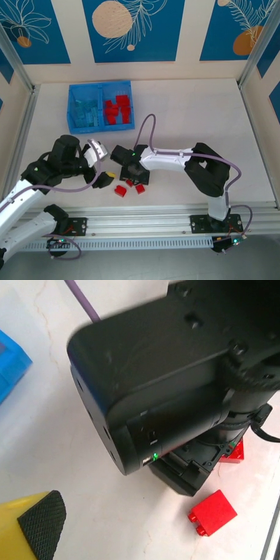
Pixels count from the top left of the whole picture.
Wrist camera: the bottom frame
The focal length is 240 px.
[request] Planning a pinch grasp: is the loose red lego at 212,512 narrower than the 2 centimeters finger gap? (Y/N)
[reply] N
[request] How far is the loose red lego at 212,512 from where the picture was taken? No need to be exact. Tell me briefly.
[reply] I'd estimate 25 centimeters.
